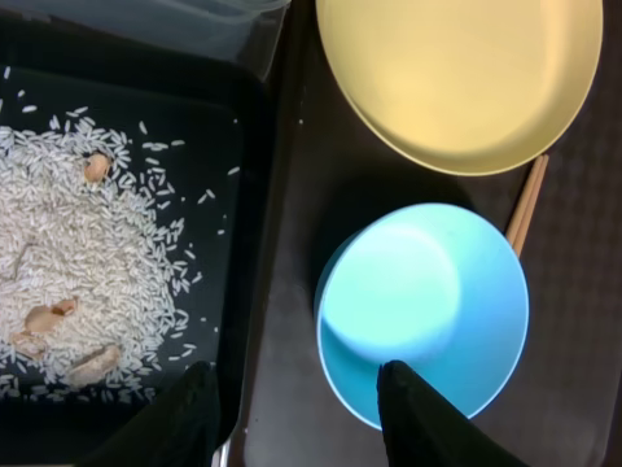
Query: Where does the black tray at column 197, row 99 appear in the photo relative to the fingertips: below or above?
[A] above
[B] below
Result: A
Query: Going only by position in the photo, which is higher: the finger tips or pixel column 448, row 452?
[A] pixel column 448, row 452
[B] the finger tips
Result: B
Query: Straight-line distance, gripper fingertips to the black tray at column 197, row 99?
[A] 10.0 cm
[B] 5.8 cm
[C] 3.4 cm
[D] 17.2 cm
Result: D
